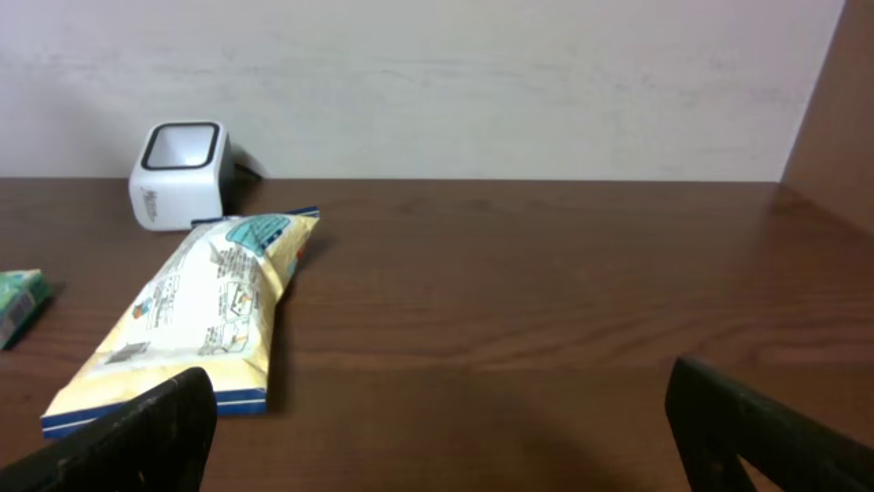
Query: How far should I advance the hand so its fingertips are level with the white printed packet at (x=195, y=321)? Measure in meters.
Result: The white printed packet at (x=195, y=321): 0.180m.
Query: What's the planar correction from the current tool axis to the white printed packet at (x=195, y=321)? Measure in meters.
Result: Move 0.164m to the left and 0.103m down.
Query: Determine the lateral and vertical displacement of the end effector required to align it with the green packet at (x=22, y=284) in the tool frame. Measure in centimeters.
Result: The gripper should go 32.4cm to the left and 10.1cm down.
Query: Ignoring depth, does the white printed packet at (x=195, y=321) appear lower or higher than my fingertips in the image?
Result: The white printed packet at (x=195, y=321) is higher in the image.
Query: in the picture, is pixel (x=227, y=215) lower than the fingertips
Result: No.
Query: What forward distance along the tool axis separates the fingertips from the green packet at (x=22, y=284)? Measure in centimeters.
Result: 22.6cm ahead.
